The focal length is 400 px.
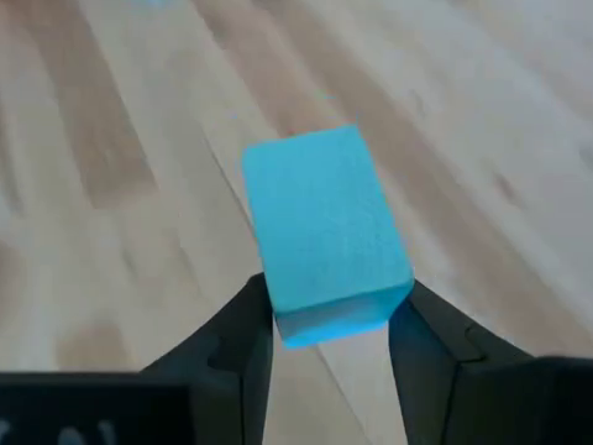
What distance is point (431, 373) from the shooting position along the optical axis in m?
0.070

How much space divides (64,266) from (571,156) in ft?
1.075

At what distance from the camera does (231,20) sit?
338 millimetres

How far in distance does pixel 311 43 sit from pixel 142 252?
20.6 cm

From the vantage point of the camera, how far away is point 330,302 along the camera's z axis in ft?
0.265

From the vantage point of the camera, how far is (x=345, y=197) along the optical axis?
0.089 m

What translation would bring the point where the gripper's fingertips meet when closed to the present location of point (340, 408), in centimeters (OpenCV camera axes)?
(1.6, 7.5, 9.2)

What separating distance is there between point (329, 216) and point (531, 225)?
197 millimetres

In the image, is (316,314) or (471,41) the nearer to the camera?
(316,314)

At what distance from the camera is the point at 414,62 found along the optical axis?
0.979ft

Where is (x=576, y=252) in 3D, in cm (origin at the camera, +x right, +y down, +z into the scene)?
(15.6, 1.7, 22.6)

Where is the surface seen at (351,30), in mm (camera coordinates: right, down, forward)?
(44, -154, 320)

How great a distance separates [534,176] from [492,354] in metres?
0.223

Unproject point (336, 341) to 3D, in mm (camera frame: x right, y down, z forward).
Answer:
(22, 65, 216)

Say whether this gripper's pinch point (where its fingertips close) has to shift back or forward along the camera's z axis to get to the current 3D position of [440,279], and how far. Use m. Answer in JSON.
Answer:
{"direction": "forward", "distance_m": 0.117}

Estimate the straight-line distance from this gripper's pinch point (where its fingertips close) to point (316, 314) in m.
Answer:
0.025

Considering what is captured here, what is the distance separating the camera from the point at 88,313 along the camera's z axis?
234 millimetres

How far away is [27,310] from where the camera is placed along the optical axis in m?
0.237

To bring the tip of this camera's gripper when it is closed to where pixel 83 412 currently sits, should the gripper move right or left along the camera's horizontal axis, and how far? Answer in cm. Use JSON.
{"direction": "left", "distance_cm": 2.5}

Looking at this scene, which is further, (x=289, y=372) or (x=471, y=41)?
(x=471, y=41)

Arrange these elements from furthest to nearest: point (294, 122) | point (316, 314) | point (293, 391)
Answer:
point (294, 122), point (293, 391), point (316, 314)

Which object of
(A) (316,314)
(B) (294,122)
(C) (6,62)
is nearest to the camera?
(A) (316,314)

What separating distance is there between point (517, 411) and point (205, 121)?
0.277 metres

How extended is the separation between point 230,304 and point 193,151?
21.7 cm

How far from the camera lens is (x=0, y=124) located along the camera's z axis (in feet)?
1.012

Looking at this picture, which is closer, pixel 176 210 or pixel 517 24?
pixel 176 210

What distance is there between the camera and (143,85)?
31.3 centimetres
